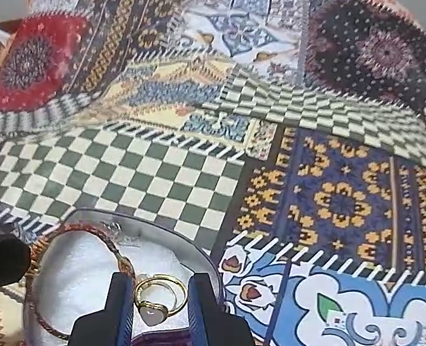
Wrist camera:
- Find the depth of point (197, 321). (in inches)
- 3.8 in
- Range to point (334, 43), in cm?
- 56.0 cm
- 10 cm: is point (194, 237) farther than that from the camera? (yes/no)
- Yes
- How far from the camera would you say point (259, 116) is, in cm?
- 32.1 cm
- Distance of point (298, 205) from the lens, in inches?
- 9.9 in
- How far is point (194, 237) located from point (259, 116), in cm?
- 13.6 cm
